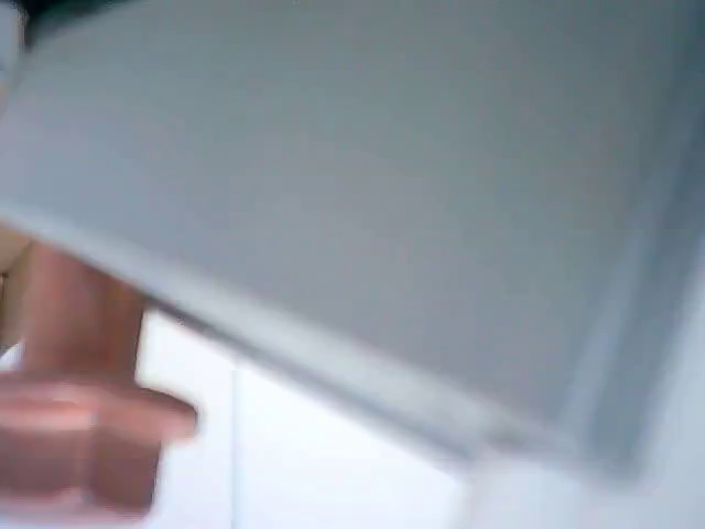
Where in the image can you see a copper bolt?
[78, 408]

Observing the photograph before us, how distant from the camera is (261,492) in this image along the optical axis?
0.938ft

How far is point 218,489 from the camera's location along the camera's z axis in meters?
0.29

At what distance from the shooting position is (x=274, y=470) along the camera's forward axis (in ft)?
0.98

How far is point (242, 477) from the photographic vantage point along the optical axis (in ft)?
0.97
